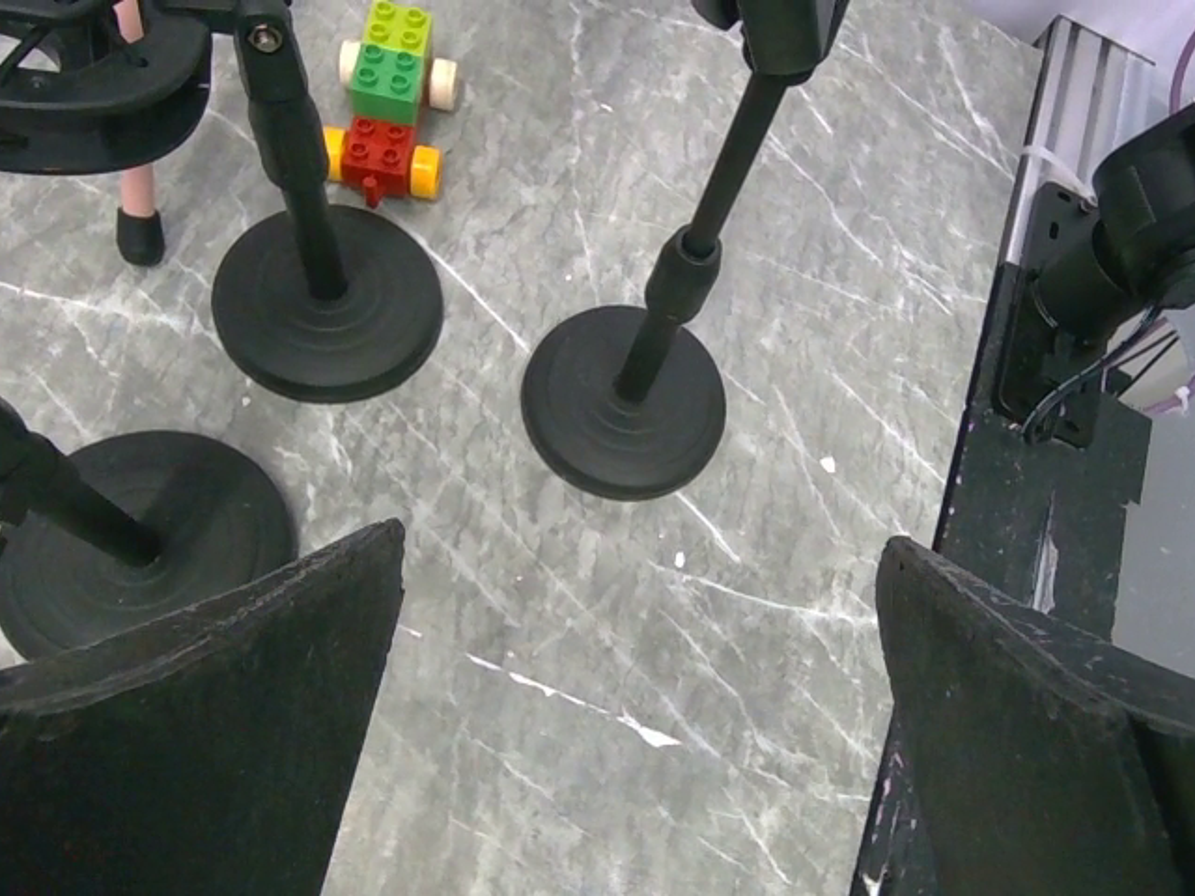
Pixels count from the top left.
Edge to edge, how wide is the toy brick at column 391, row 73?
=> 1.3 inches
How much distance separates the camera from the toy brick at column 391, row 73?
=> 16.5 inches
